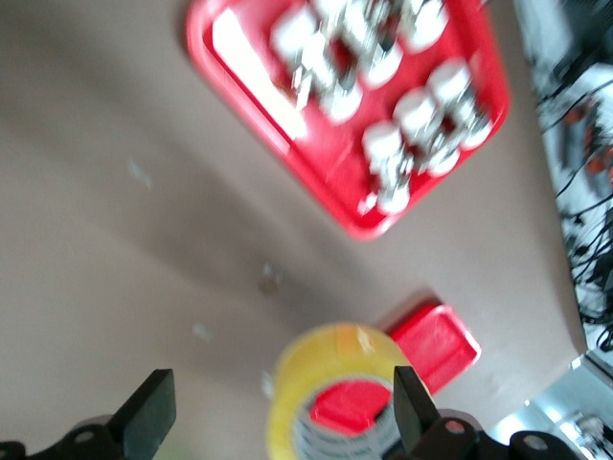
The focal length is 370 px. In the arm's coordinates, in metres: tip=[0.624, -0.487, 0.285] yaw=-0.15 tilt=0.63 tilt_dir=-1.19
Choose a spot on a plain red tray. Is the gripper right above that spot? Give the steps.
Plain red tray: pixel (228, 31)
Spot straight below the gripper: (200, 142)
Error right in the picture ~ 0.043 m
Error up in the picture ~ 0.103 m
Picture right, in the arm's axes = (cos(yaw), sin(yaw)) = (cos(-0.15), sin(-0.15)) = (0.989, -0.149)
Picture up, in the arm's axes = (-sin(yaw), cos(yaw)) = (0.149, 0.989)
Move = error right * picture right + error up * picture up = 0.043 * (0.989, -0.149) + 0.103 * (0.149, 0.989) = (0.058, 0.095) m
Goal = tip + move = (0.624, -0.487) + (0.058, 0.095) = (0.682, -0.392) m
Distance to move = sqrt(0.058**2 + 0.095**2) = 0.111 m
Lined up (within 0.02 m)? 0.111 >= 0.02, so no
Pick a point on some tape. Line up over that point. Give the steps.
Tape: pixel (335, 354)
Spot straight below the gripper: (200, 142)
Error right in the picture ~ 0.061 m
Error up in the picture ~ -0.113 m
Picture right, in the arm's axes = (cos(yaw), sin(yaw)) = (cos(-0.15), sin(-0.15)) = (0.989, -0.149)
Picture up, in the arm's axes = (-sin(yaw), cos(yaw)) = (0.149, 0.989)
Move = error right * picture right + error up * picture up = 0.061 * (0.989, -0.149) + (-0.113) * (0.149, 0.989) = (0.043, -0.121) m
Goal = tip + move = (0.624, -0.487) + (0.043, -0.121) = (0.667, -0.608) m
Distance to move = sqrt(0.043**2 + (-0.121)**2) = 0.128 m
Lined up already (within 0.02 m)? 0.128 >= 0.02, so no
